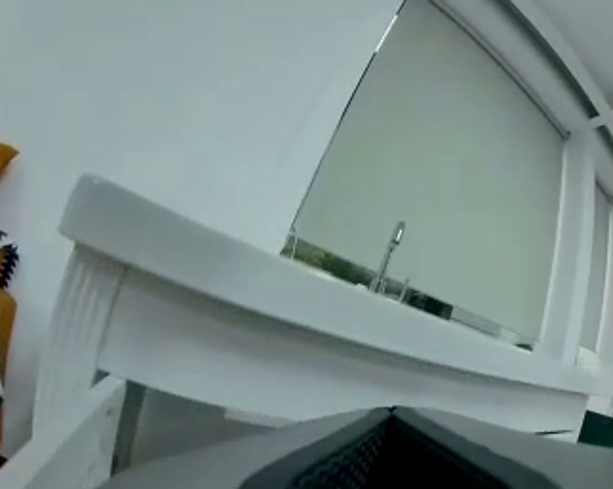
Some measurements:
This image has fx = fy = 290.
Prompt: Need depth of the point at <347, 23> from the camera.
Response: About 84.7cm.

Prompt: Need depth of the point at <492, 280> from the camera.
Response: About 115.3cm.

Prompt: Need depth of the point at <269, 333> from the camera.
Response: About 26.1cm.

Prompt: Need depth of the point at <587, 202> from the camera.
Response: About 130.3cm.

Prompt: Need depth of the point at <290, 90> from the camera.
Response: About 78.2cm.

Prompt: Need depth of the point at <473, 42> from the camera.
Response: About 123.5cm.

